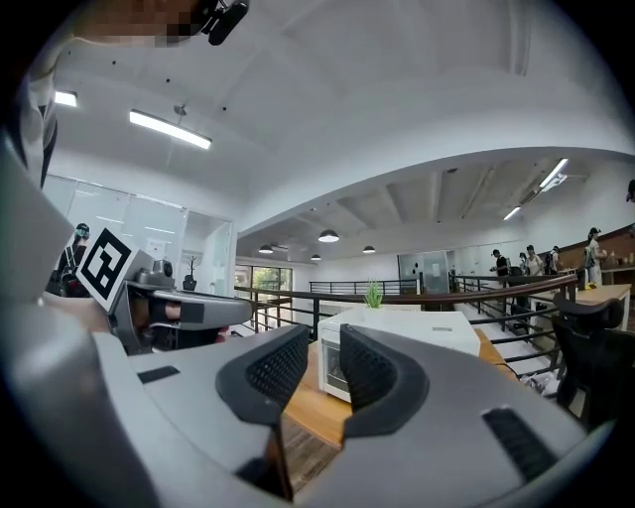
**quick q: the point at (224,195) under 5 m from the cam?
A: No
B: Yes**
B

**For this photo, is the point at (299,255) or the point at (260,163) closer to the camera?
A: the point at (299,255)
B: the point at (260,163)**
B

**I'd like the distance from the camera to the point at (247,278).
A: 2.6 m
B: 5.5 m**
B

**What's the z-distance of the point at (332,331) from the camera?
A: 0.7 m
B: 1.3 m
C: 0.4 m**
C

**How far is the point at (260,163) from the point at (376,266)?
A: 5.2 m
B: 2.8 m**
A

